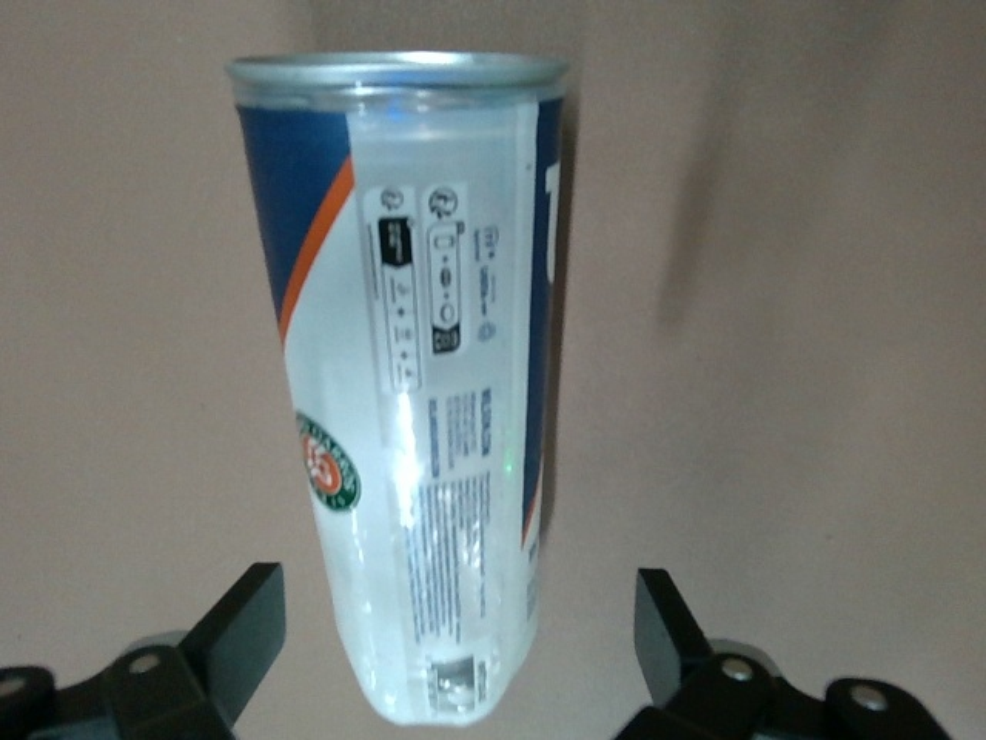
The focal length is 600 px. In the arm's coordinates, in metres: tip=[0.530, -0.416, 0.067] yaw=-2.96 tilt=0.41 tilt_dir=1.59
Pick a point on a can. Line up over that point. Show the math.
Can: pixel (418, 401)
Where the gripper would land: (462, 590)
Gap right in the image ≈ -0.007 m
Gap up in the image ≈ 0.064 m
Image right, in the arm's axes = (cos(yaw), sin(yaw)) = (cos(-2.96), sin(-2.96)) = (-0.984, -0.181)
Image up, in the arm's axes = (-sin(yaw), cos(yaw)) = (0.181, -0.984)
Move = gap right × image right + gap up × image up = -0.007 × (-0.984, -0.181) + 0.064 × (0.181, -0.984) = (0.018, -0.062) m
New position = tip + move = (0.530, -0.416) + (0.018, -0.062) = (0.548, -0.478) m
Distance to move = √(0.018² + (-0.062)²) = 0.065 m
Lined up before the move (within 0.02 m)? 0.065 ≥ 0.02, so no
